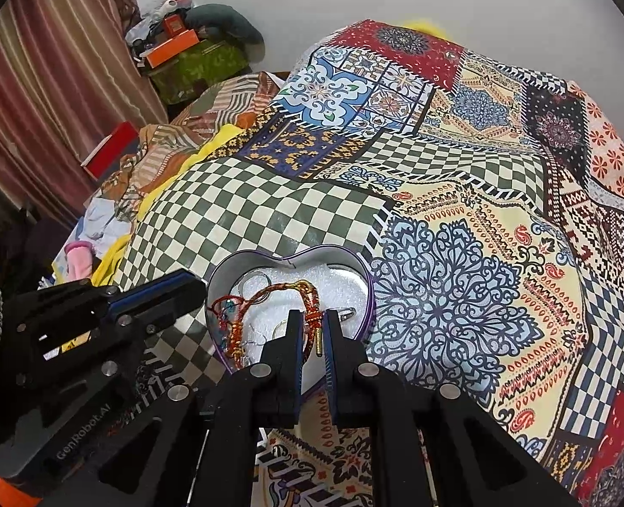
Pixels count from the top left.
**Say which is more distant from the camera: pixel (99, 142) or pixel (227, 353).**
Pixel (99, 142).

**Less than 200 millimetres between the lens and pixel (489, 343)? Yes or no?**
Yes.

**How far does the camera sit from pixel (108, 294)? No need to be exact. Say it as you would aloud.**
One hundred seven millimetres.

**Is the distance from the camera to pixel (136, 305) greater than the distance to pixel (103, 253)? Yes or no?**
No.

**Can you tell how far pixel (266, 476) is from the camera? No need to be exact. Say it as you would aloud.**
One hundred four millimetres.

